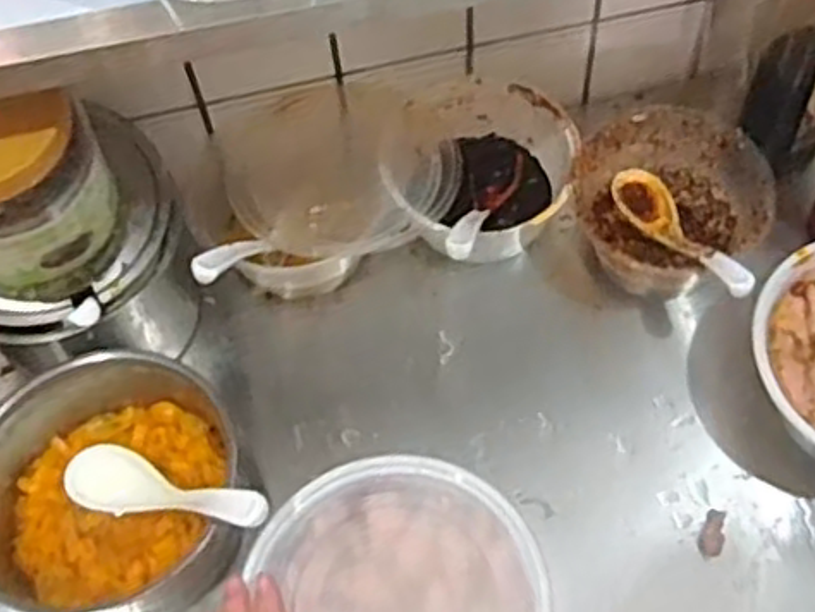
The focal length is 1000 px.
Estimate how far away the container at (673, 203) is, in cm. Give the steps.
Opposite edges: (571, 203), (775, 203)
True size ≈ 15.4 cm
Size in pixels = 775 - 571 = 204 px
Depth = focal length * true size / size in pixels = 1000 * 15.4 / 204 = 75.5 cm
